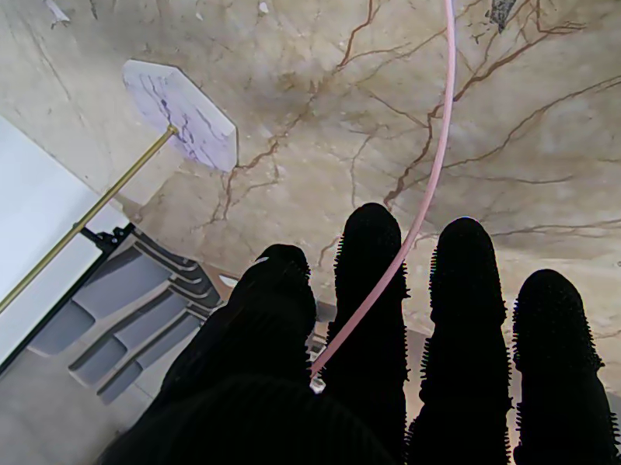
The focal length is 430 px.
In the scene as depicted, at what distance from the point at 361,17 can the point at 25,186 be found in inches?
58.23

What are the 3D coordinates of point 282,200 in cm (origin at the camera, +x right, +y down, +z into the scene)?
(-2.2, -2.7, 36.9)

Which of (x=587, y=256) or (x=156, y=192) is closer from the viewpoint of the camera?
(x=587, y=256)

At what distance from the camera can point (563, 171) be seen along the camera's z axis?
0.176 metres

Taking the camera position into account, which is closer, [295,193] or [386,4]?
[386,4]

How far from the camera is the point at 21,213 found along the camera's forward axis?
4.504 ft

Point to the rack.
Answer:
(179,113)

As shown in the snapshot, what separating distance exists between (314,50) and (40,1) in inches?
9.29

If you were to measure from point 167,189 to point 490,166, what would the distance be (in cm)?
41.3

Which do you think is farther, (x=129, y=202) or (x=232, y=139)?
(x=129, y=202)

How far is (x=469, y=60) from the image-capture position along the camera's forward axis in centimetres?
16.1

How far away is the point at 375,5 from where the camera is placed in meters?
0.166

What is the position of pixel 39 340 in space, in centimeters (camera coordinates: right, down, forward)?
(-48.6, 19.5, 82.4)

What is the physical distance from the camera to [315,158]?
0.285 metres

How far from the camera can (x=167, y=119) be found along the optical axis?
0.326 metres

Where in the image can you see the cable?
(448,95)

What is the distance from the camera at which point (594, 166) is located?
16.5 centimetres

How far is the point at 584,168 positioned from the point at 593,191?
14mm

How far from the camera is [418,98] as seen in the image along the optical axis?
191 mm
